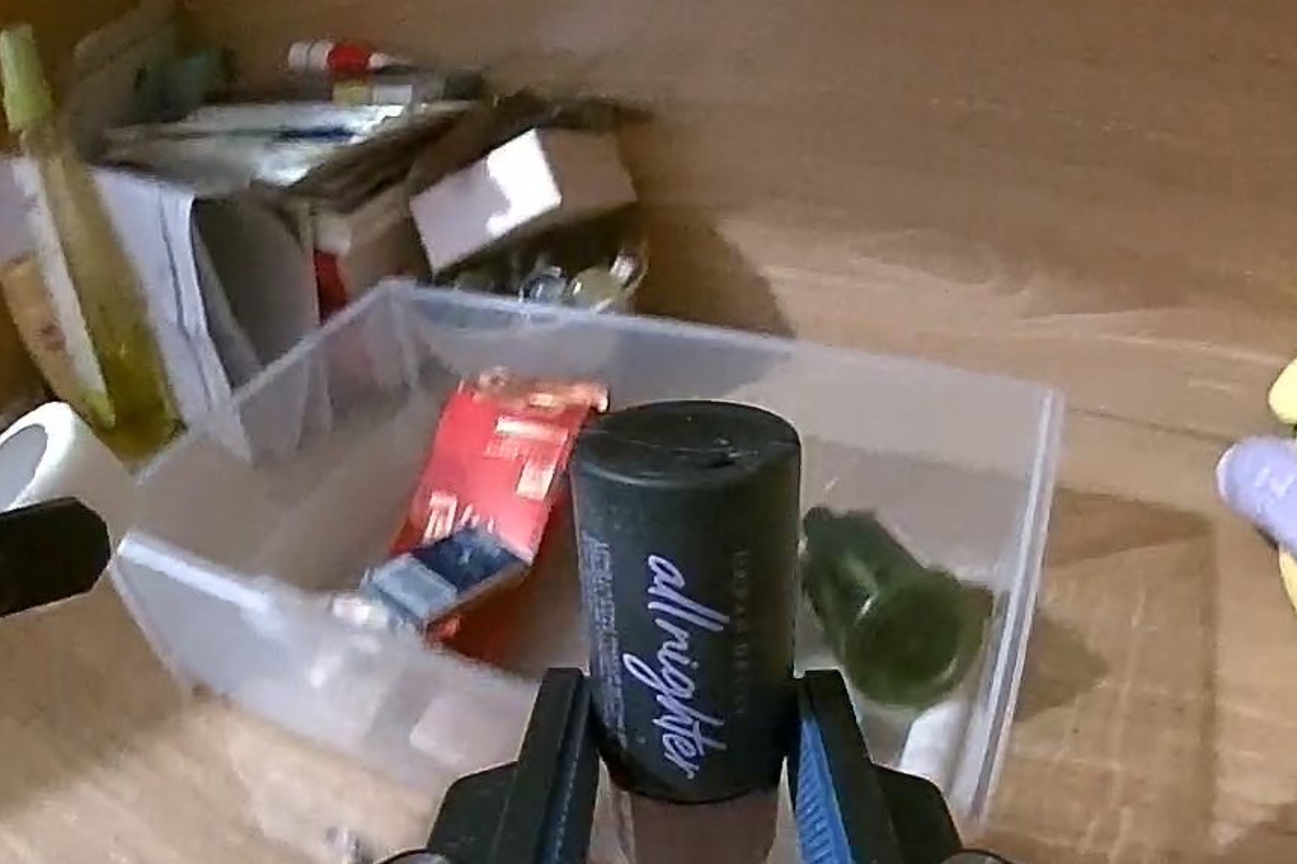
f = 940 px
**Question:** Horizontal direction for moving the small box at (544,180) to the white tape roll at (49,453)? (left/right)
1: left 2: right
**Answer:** 1

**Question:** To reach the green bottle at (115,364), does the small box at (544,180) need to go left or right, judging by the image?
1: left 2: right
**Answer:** 1

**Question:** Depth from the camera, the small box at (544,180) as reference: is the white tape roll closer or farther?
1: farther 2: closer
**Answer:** 2

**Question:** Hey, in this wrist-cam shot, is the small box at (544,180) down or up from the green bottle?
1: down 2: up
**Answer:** 2

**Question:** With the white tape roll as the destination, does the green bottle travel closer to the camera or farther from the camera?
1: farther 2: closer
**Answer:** 2

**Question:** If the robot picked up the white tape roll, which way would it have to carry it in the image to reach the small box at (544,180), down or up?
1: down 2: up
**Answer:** 2

